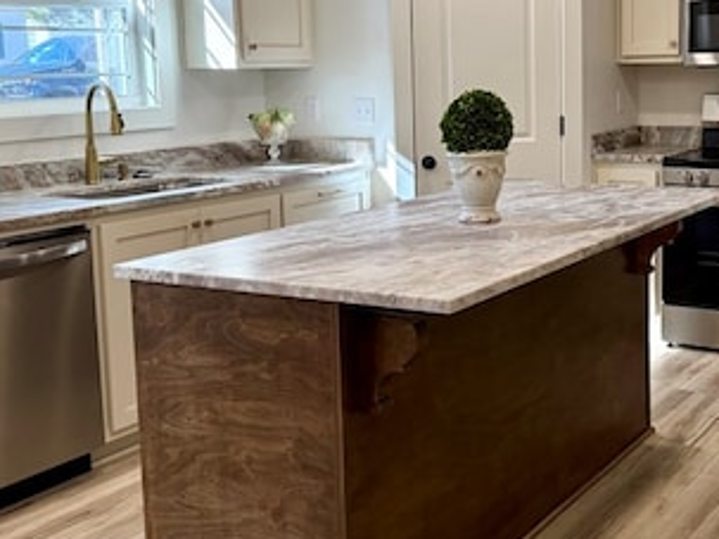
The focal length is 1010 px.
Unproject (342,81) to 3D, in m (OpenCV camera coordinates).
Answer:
(-0.07, -0.85, 4.60)

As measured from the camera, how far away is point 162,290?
7.82 ft

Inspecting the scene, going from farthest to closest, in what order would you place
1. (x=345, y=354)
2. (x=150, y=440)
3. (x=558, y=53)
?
(x=558, y=53), (x=150, y=440), (x=345, y=354)

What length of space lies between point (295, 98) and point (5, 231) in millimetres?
1893

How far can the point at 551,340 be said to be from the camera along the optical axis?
2.91 metres

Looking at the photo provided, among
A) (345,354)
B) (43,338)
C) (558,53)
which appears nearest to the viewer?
(345,354)

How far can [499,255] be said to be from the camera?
7.50 feet

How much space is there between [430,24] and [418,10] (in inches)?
3.2

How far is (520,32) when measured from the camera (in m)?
4.46

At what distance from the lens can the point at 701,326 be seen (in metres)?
4.52

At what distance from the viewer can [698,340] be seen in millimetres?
4549

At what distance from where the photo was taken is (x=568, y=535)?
2906mm

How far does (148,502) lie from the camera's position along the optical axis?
254 cm

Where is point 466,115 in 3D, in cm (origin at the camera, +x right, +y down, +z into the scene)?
(27, -39, 256)

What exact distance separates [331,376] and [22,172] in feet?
7.25

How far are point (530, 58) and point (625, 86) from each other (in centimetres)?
76

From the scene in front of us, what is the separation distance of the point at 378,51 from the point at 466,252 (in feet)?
7.55

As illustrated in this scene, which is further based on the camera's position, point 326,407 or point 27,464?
point 27,464

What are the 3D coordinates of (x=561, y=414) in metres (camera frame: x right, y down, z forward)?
(0.60, 0.43, 2.99)

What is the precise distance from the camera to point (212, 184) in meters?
3.95

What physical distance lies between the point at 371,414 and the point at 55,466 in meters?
1.63

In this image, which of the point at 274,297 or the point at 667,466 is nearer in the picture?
the point at 274,297

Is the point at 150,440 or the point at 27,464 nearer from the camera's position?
the point at 150,440
